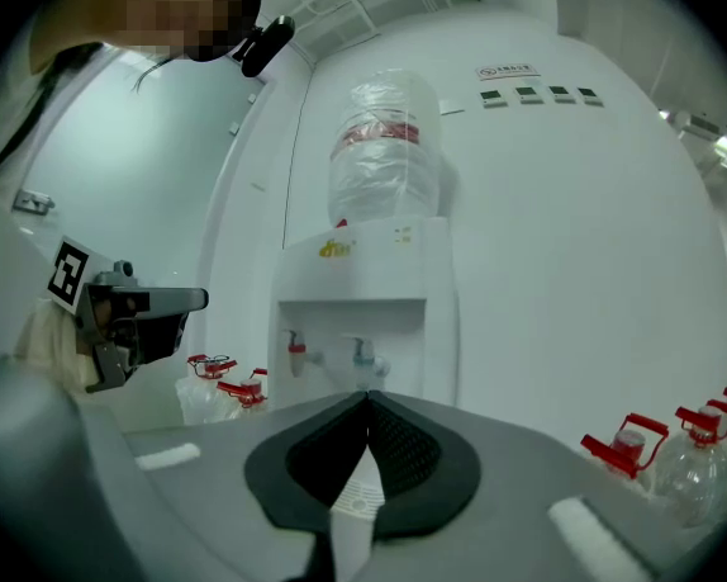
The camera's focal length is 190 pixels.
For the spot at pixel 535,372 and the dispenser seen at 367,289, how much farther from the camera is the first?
Approx. 8.9 centimetres
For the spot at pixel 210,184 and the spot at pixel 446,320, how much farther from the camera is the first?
Approx. 57.1 centimetres
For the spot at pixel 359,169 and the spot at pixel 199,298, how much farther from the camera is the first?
Approx. 15.0 centimetres
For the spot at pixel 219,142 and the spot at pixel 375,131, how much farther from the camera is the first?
Approx. 44.0 centimetres
